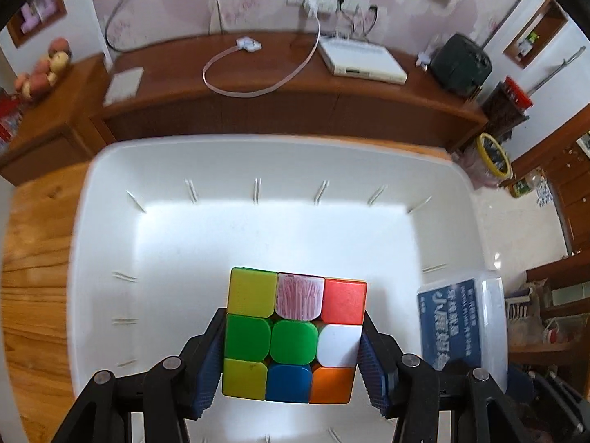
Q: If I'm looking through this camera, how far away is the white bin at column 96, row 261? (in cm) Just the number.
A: 14.0
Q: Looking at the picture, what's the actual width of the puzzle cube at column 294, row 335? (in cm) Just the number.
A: 1.7
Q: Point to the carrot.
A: Not in the image.
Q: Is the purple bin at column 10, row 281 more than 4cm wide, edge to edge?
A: Not in frame.
